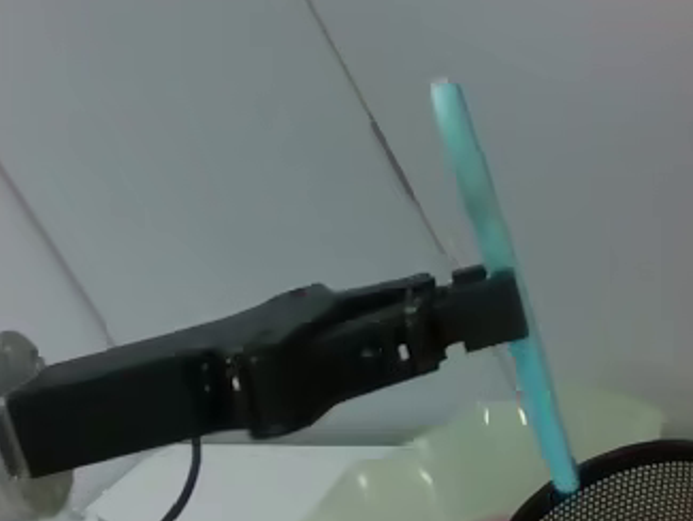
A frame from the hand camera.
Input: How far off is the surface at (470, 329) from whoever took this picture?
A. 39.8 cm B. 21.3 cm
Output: A
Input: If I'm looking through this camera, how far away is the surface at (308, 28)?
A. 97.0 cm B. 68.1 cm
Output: B
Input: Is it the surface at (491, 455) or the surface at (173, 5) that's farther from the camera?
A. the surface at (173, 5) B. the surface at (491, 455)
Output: A
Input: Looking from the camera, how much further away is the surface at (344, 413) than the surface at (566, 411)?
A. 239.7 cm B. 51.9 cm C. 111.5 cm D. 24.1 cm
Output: D
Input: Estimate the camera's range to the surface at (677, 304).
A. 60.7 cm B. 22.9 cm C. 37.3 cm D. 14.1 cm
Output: A
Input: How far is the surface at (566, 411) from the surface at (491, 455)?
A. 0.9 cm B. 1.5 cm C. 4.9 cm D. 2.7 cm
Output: C
